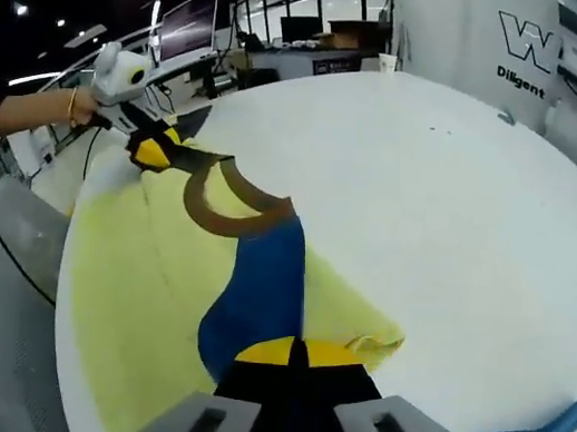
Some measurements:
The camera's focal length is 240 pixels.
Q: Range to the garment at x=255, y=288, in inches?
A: about 6 in
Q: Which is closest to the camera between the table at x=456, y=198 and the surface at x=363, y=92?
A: the table at x=456, y=198
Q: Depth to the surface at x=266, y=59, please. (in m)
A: about 2.29 m
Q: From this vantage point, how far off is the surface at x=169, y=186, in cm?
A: about 24 cm
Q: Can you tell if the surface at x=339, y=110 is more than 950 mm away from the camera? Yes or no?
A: no
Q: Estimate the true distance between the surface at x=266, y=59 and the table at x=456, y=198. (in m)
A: about 2.78 m
